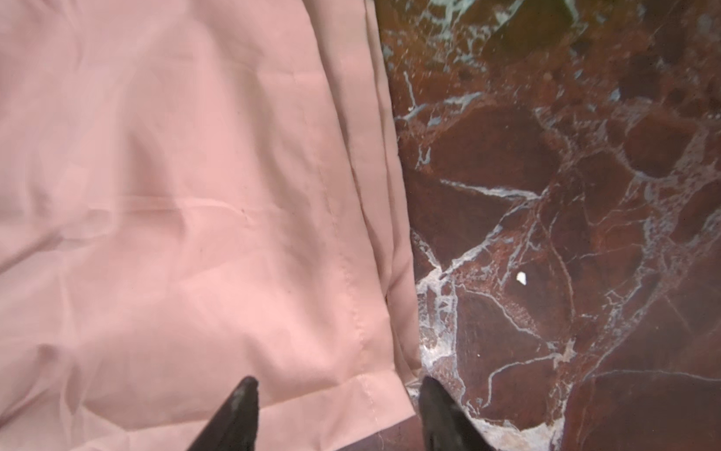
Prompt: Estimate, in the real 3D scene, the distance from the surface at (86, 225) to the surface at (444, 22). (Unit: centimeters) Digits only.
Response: 22.6

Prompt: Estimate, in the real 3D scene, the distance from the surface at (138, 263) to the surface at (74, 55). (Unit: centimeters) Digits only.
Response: 11.1

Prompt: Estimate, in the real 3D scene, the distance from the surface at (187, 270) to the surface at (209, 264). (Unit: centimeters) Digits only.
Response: 1.3

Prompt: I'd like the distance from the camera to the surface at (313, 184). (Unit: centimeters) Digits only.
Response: 16.3

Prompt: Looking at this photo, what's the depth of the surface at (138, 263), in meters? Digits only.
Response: 0.147

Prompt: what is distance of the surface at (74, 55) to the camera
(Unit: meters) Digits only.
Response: 0.145

